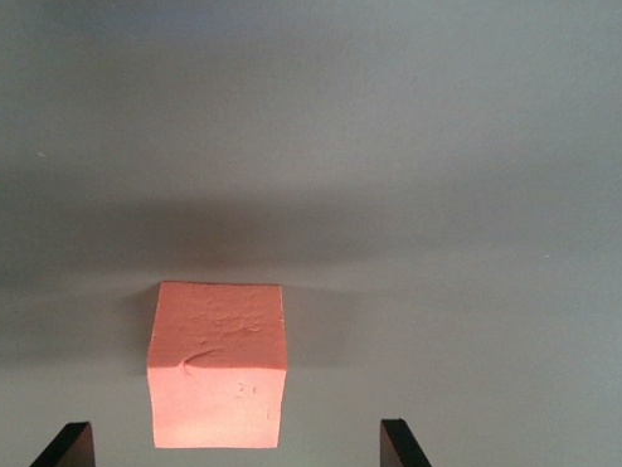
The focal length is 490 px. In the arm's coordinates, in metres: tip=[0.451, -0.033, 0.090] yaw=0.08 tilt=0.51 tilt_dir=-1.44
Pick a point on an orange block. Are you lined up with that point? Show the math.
Orange block: at (218, 345)
Where the gripper would land: (239, 250)
Error right in the picture ~ -0.010 m
Error up in the picture ~ -0.022 m
Picture right, in the arm's axes = (cos(yaw), sin(yaw)) = (cos(0.08), sin(0.08)) = (0.997, 0.080)
Picture up, in the arm's axes = (-sin(yaw), cos(yaw)) = (-0.080, 0.997)
Move = error right * picture right + error up * picture up = -0.010 * (0.997, 0.080) + (-0.022) * (-0.080, 0.997) = (-0.008, -0.023) m
Target = tip + move = (0.451, -0.033) + (-0.008, -0.023) = (0.443, -0.056) m
Length of the move = sqrt((-0.008)**2 + (-0.023)**2) = 0.024 m
Lined up (within 0.02 m)? 0.024 >= 0.02, so no
